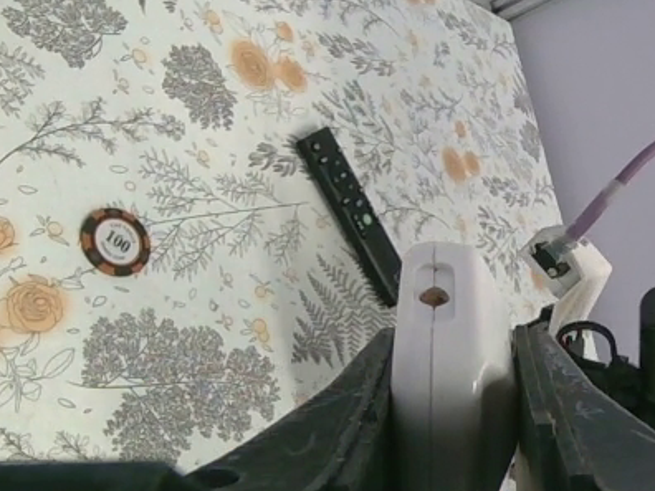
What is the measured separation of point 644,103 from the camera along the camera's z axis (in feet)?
2.819

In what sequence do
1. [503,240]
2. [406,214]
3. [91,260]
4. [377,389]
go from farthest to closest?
[503,240], [406,214], [91,260], [377,389]

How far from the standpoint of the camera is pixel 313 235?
0.551 m

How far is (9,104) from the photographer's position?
413 mm

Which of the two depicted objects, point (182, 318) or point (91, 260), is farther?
point (182, 318)

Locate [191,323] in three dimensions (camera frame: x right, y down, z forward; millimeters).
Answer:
(-79, 47, 453)

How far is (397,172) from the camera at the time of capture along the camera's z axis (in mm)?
656

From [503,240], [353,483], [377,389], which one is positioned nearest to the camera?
[353,483]

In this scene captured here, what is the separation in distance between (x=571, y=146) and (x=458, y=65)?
0.227 metres

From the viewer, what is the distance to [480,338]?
4.45 inches

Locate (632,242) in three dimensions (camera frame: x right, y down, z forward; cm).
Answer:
(39.3, -0.5, 86.6)

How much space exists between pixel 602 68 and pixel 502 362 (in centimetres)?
89.0

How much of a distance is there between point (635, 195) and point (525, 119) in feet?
0.577

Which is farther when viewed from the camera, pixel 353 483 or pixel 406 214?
pixel 406 214

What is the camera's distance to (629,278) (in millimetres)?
869

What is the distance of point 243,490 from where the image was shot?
71 millimetres

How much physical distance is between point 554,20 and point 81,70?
70.1 cm

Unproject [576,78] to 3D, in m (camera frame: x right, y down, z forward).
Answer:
(0.336, -0.228, 0.923)

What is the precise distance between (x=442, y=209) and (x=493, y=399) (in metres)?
0.596

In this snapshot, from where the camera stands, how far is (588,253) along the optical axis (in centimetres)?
41.5

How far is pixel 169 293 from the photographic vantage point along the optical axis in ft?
1.469

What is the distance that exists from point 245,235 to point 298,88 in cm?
15.0

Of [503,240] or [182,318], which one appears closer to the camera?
[182,318]
